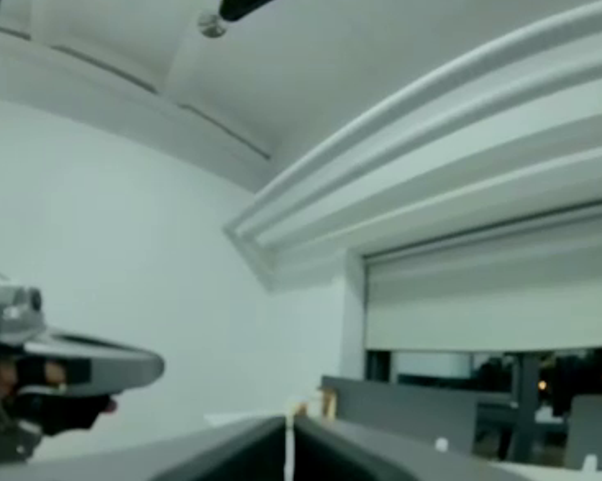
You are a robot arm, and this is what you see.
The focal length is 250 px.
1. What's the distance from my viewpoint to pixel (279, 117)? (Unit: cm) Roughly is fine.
Estimated at 257 cm.
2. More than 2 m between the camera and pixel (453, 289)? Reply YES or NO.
NO
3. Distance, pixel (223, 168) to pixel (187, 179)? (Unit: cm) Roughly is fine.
It's about 40 cm.
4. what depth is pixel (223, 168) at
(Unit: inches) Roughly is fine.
About 86 in.
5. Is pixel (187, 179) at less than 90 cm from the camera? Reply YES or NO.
NO
